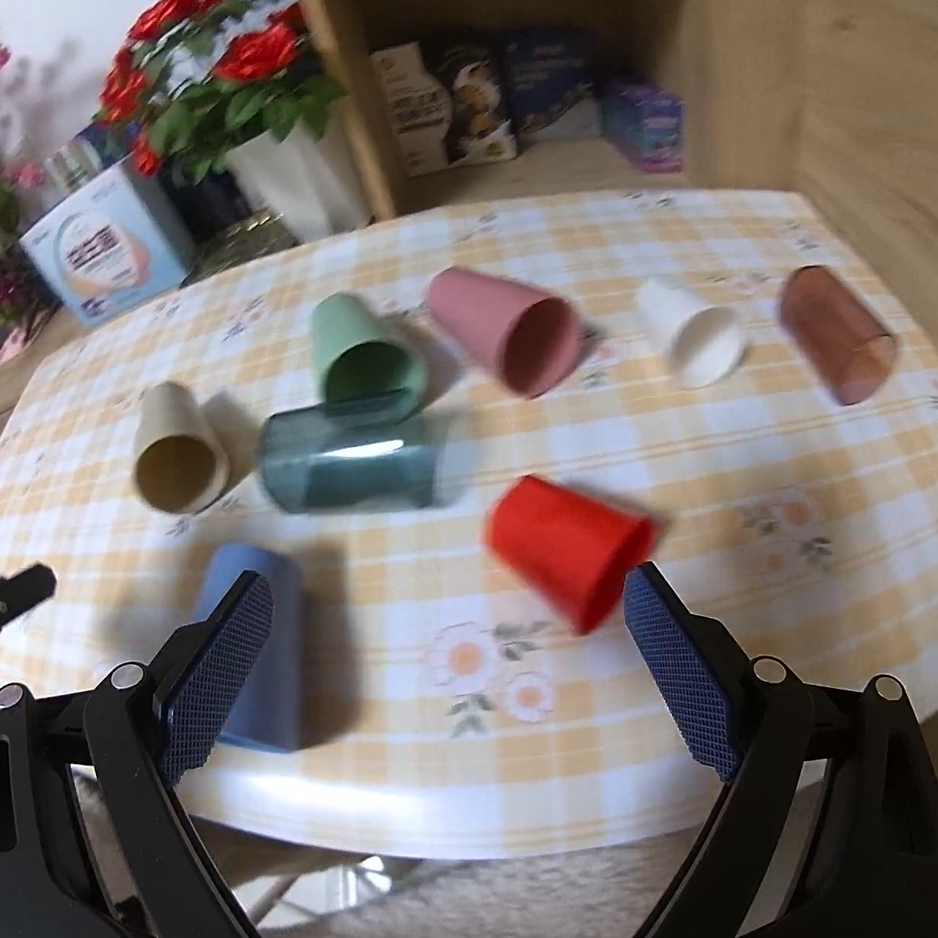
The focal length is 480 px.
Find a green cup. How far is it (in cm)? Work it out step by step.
Position in the image: (364, 358)
Edges: (311, 342), (426, 367)
Size in pixels = √((426 - 311)² + (367 - 342)²) = 118 px
Physical size ≈ 8.2 cm
Depth = focal length × physical size / size in pixels = 480 × 8.2 / 118 = 33.4 cm
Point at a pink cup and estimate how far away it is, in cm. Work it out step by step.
Position in the image: (488, 320)
Edges: (474, 360), (533, 287)
Size in pixels = √((533 - 474)² + (360 - 287)²) = 94 px
Physical size ≈ 6.0 cm
Depth = focal length × physical size / size in pixels = 480 × 6.0 / 94 = 30.6 cm
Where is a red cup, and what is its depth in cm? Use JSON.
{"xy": [565, 542], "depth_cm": 19.8}
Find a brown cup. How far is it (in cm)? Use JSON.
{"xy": [838, 334], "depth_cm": 23.4}
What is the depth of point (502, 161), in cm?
63.6
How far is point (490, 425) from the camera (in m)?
0.32
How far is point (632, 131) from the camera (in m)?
0.52
